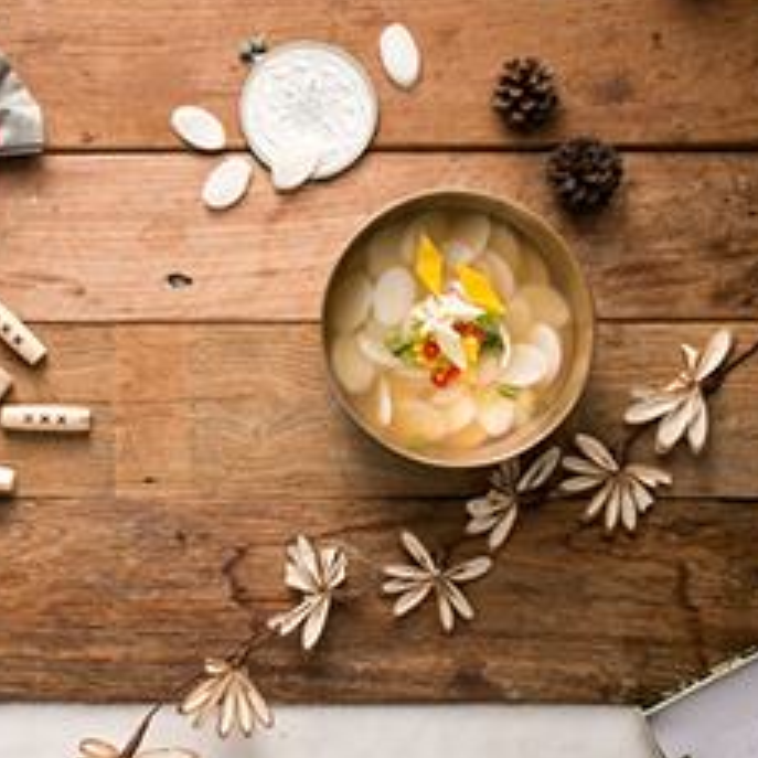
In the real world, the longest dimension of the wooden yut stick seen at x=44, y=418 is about 5.2 centimeters.
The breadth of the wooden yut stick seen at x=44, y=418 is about 1.4 centimeters.
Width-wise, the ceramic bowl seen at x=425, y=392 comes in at 15.8 centimeters.
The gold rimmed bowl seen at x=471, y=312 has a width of 16.2 centimeters.
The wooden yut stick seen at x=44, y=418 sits 67.9 centimeters from the camera.
